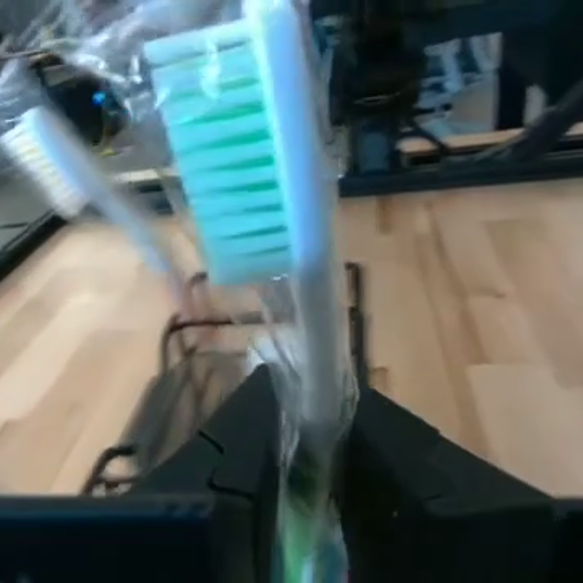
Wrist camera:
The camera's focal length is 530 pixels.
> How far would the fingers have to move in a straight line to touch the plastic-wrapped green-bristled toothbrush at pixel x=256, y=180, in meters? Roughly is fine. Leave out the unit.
0.05
